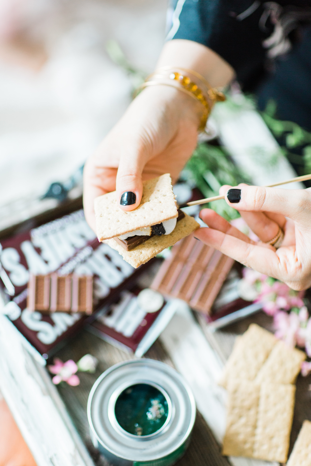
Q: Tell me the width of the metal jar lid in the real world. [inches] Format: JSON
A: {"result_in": 3.0}
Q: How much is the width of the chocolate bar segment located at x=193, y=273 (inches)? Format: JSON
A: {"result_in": 2.7}
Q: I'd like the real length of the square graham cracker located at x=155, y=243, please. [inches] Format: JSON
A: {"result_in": 2.4}
